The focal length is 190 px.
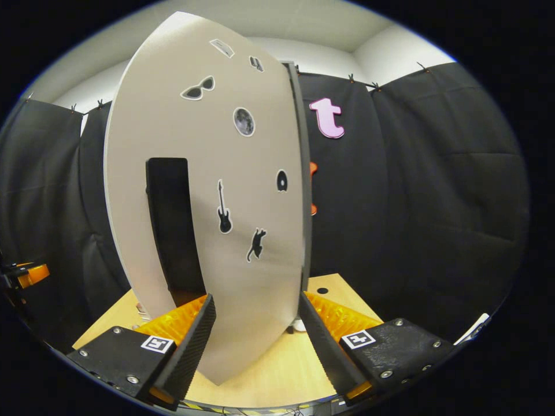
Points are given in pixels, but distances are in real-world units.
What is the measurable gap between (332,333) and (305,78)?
3.539 feet

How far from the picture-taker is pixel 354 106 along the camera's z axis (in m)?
0.784

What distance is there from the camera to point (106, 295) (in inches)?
18.35

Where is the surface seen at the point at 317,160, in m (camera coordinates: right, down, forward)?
(0.180, -0.236, 0.786)

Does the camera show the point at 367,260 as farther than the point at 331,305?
Yes

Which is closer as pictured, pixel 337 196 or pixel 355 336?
pixel 355 336

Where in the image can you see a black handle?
(171, 225)

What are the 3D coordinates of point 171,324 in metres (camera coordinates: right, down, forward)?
(-0.059, 0.078, 0.074)

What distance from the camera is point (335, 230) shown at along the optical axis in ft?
2.728

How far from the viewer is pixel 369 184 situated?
2.703ft

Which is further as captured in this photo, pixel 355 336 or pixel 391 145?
pixel 391 145

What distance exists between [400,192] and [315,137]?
51.0 centimetres

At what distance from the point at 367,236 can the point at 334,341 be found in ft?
2.936

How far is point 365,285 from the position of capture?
88.0cm

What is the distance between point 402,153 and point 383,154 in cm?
11.6

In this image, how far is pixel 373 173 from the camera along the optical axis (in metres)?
0.820

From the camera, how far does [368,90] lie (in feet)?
2.631

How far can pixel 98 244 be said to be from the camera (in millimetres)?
514
